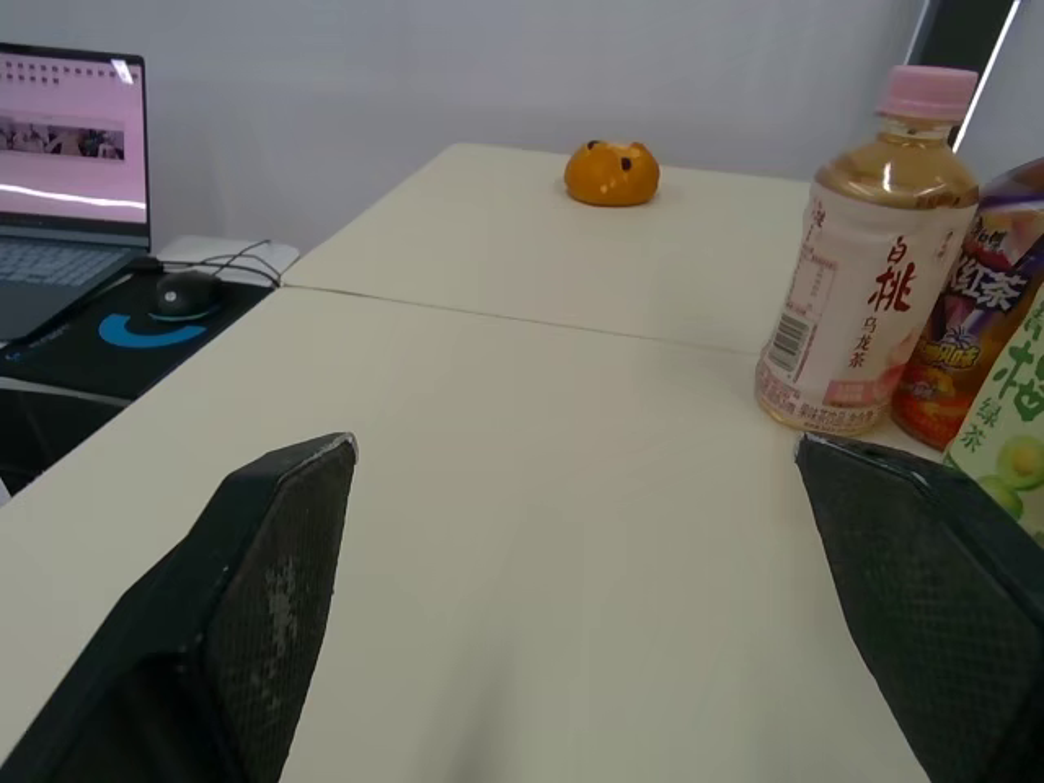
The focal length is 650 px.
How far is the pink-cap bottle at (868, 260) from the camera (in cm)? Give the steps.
True size ≈ 15.2 cm
Opposite edges: (802, 429), (944, 69)
Size in pixels = sqrt((944 - 802)^2 + (429 - 69)^2) = 387 px
Depth = focal length * true size / size in pixels = 650 * 15.2 / 387 = 25.5 cm
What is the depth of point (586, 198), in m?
0.57
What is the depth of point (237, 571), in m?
0.06
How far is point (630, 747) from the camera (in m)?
0.17
